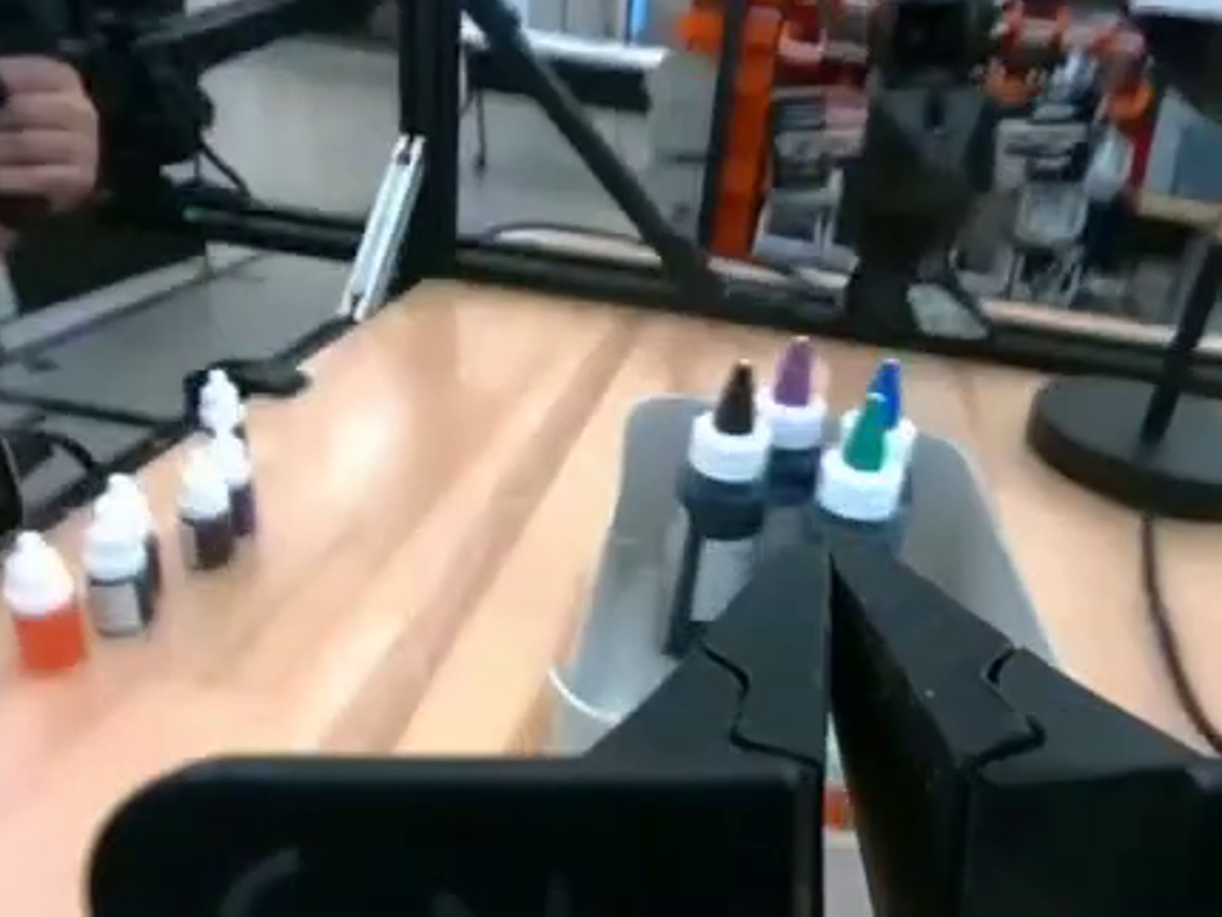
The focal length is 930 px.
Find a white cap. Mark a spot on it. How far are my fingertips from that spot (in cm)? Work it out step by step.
Where the fingertips would meet: pixel (827, 567), depth ≈ 10.9 cm
White cap: pixel (35, 576), depth ≈ 30.0 cm
Forward = object depth - fingertip depth = 30.0 - 10.9 = 19.1 cm
Right of the fingertips ≈ -24.0 cm
Down from the fingertips ≈ 3.6 cm
Total distance = sqrt(forward^2 + right^2 + down^2) = sqrt(19.1^2 + (-24.0)^2 + 3.6^2) = 30.9 cm
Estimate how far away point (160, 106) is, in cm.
71.2
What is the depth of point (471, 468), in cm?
47.2
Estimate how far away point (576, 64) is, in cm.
345.2
